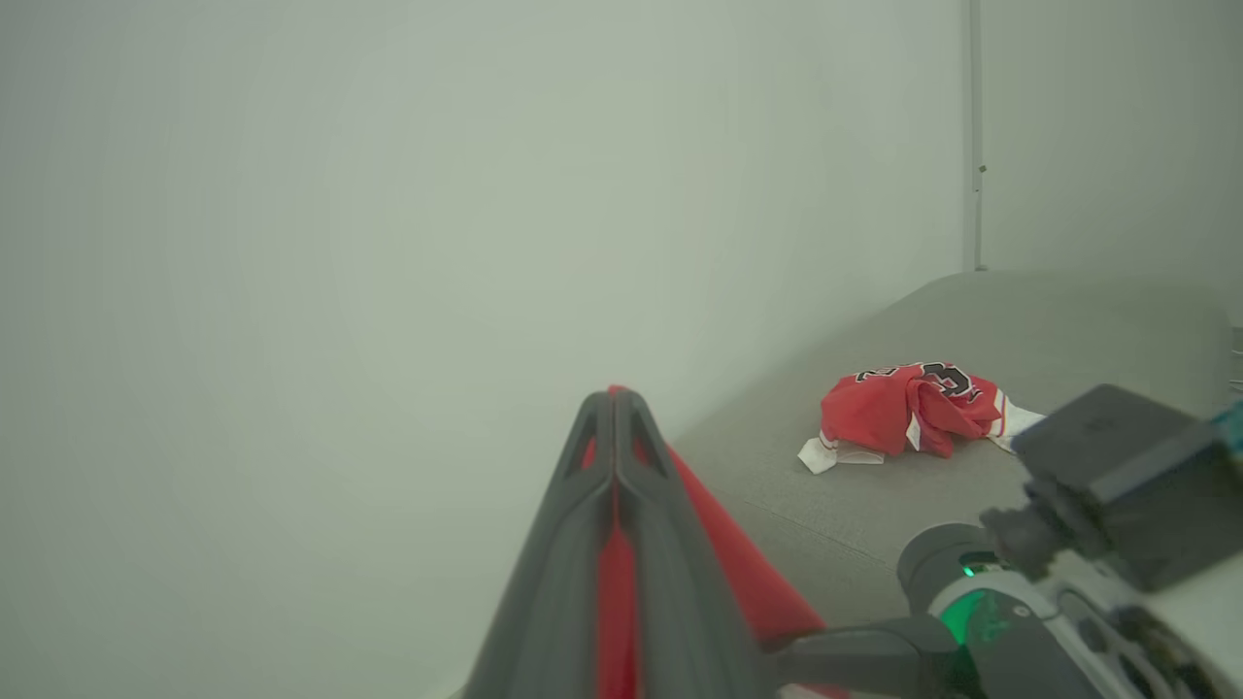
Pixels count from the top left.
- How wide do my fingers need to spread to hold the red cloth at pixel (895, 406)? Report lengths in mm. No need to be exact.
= 88
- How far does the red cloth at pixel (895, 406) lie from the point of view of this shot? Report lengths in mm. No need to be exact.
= 505
